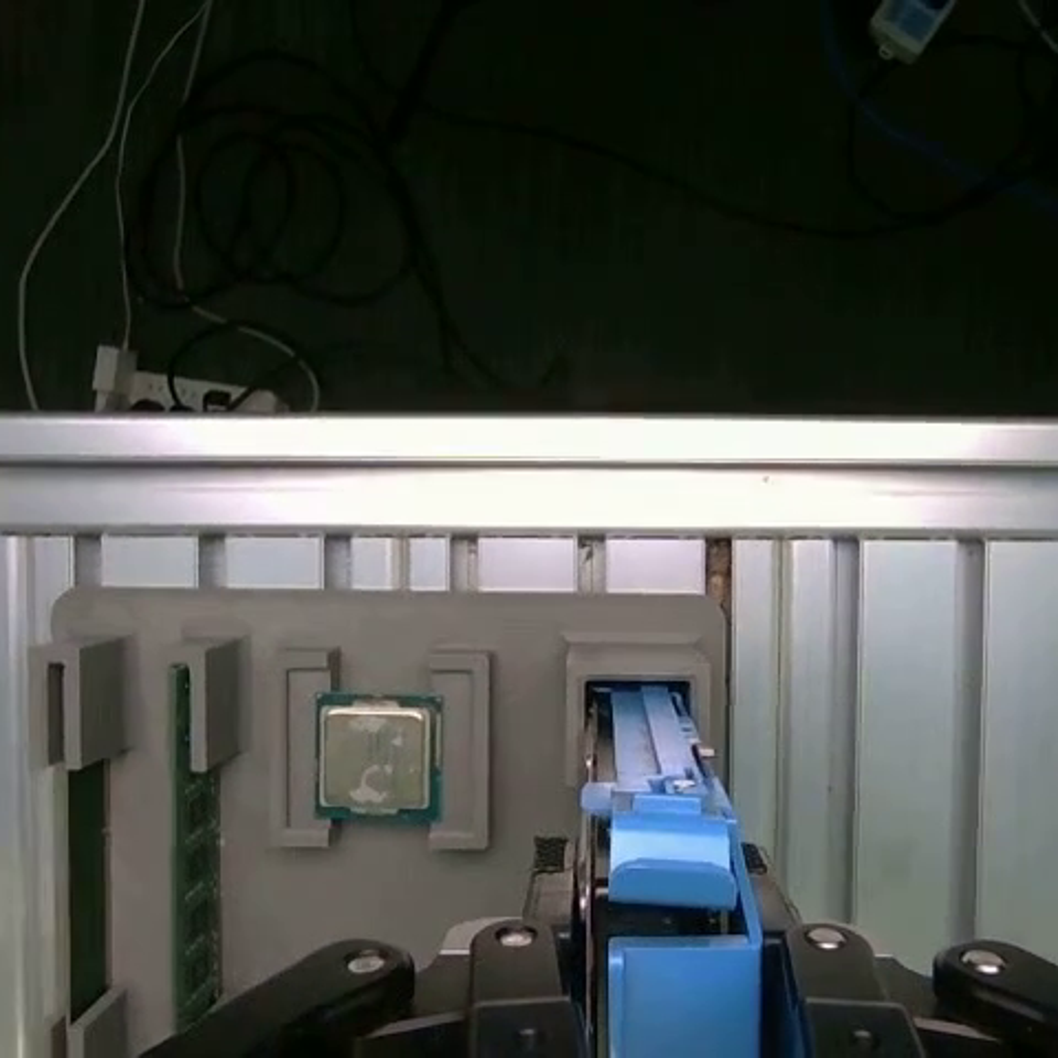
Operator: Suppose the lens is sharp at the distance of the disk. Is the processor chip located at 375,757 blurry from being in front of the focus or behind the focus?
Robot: behind the focus
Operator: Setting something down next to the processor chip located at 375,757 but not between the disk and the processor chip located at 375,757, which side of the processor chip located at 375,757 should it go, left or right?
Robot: left
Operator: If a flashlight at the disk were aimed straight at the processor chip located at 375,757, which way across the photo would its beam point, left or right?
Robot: left
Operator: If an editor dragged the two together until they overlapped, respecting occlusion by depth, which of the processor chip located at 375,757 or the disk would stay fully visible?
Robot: the disk
